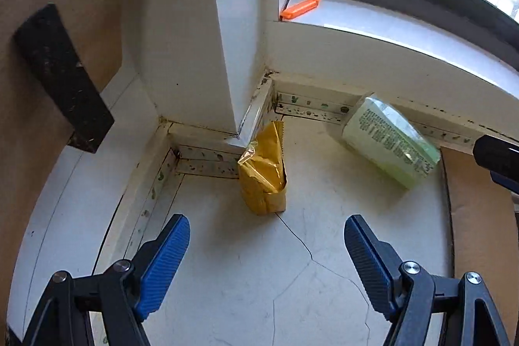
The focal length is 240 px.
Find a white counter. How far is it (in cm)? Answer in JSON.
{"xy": [249, 300], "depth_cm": 18.9}
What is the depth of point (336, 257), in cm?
20.9
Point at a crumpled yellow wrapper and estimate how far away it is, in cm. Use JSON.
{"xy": [262, 170], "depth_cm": 20.5}
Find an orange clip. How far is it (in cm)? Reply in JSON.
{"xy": [299, 8], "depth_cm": 23.0}
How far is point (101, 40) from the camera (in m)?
0.096
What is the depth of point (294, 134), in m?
0.286
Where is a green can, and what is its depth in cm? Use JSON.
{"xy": [391, 139], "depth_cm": 21.4}
